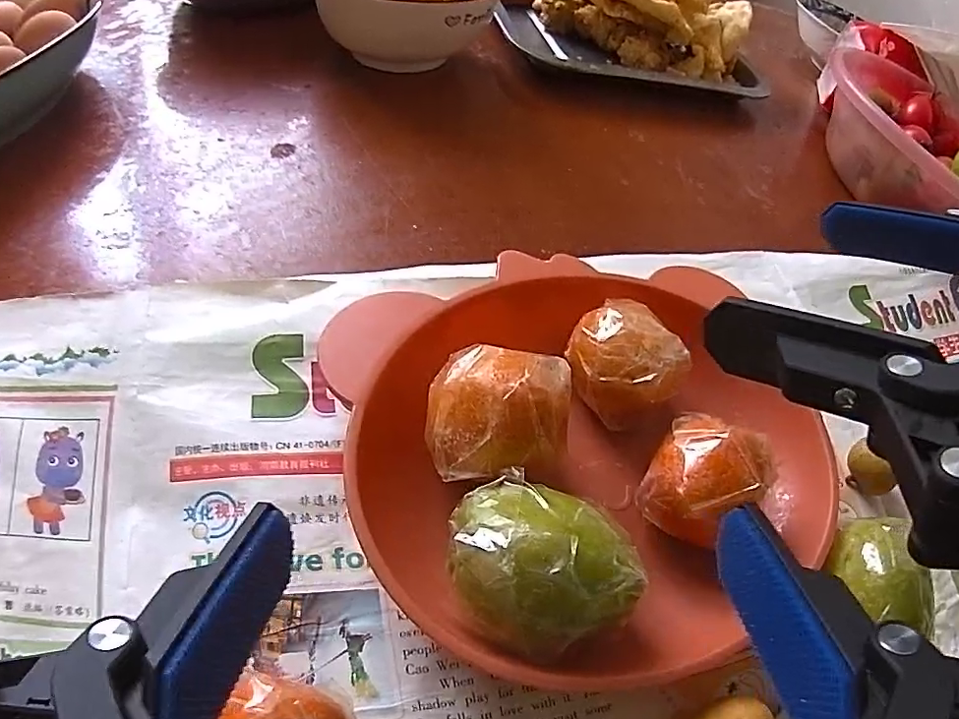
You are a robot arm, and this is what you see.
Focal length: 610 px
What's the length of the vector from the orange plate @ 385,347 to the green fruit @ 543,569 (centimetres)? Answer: about 8.2 cm
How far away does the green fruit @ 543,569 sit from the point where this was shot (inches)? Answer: about 5.1 in
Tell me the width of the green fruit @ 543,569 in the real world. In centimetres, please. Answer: about 4.1 cm
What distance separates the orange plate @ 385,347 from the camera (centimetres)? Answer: about 17.8 cm
